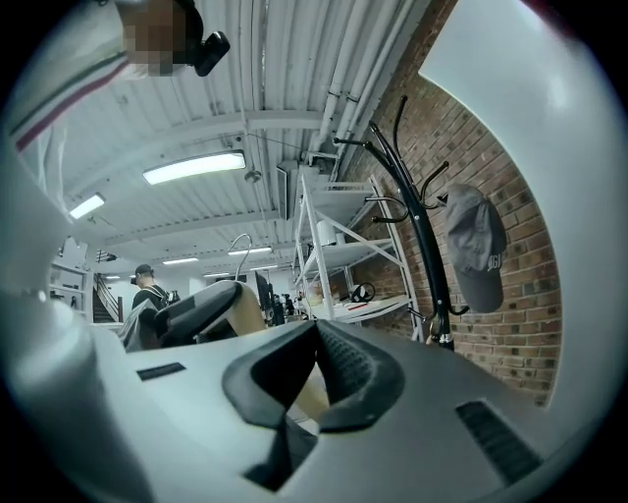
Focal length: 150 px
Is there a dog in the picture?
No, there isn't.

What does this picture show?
A wide-angle view from a gripper with dark fingers shows a workshop-like room with a coat stand holding a cap, metal shelving, a brick wall and people in the background.

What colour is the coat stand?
Black

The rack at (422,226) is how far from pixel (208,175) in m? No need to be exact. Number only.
2.5

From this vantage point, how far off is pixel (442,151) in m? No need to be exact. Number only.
0.6

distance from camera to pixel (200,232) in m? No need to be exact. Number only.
2.9

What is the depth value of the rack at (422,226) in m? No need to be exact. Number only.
0.4

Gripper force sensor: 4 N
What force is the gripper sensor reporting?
4 N

